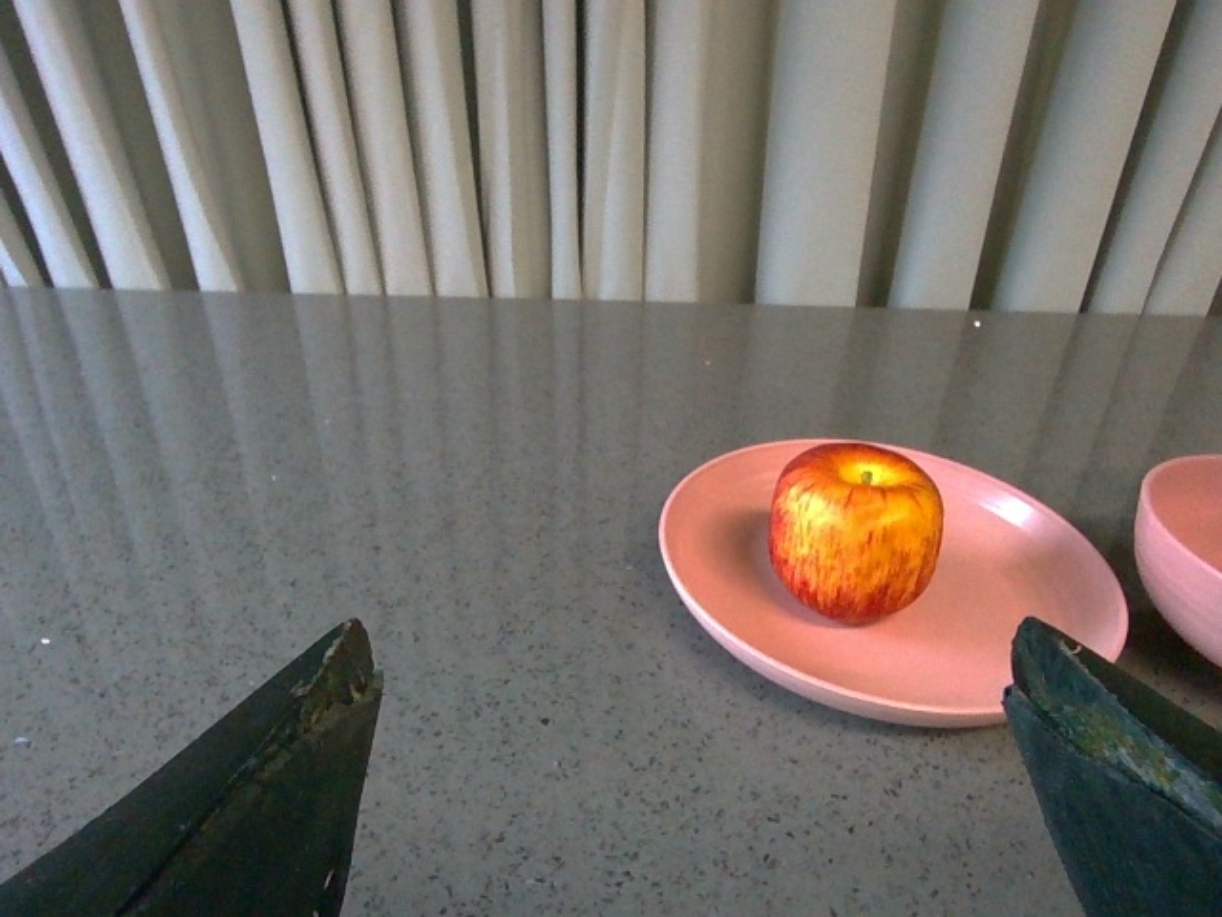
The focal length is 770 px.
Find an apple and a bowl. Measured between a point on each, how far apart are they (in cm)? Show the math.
Apple: pixel (854, 524), depth ≈ 29.0 cm
Bowl: pixel (1186, 597), depth ≈ 28.6 cm
Offset in the image plane ≈ 12.8 cm
Depth offset = 29.0 - 28.6 = 0.4 cm
Straight-line distance = sqrt(offset in the image plane^2 + depth offset^2) = sqrt(12.8^2 + 0.4^2) = 12.8 cm
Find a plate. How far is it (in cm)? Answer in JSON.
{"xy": [927, 667], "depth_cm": 30.6}
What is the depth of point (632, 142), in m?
0.659
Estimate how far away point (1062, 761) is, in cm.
8.7
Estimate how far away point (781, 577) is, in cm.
32.5
